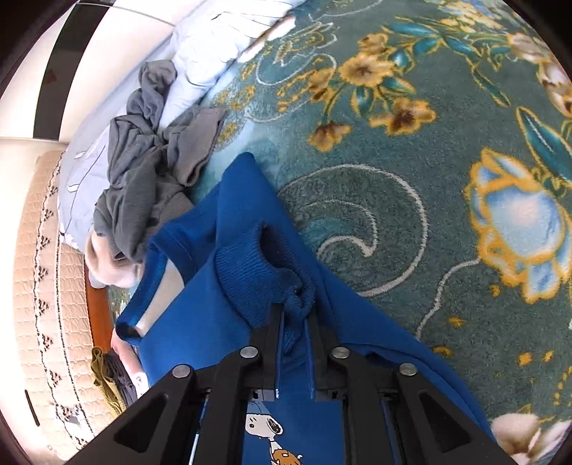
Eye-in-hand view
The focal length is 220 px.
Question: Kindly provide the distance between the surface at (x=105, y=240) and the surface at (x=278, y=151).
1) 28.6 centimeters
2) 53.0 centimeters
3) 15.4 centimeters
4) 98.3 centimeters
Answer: 1)

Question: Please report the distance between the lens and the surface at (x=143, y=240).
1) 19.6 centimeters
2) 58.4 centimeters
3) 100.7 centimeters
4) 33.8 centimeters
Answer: 1)

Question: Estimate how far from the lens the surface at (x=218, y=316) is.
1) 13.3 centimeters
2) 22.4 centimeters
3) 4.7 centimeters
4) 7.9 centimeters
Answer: 1)

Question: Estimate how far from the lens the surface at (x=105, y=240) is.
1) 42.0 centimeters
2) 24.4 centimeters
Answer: 2)

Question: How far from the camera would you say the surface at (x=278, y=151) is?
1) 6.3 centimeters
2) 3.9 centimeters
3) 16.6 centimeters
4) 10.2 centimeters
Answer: 3)

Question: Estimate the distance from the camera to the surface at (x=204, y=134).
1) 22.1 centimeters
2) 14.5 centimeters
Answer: 1)

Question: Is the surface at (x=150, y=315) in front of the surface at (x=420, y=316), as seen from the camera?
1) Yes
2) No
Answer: 2)

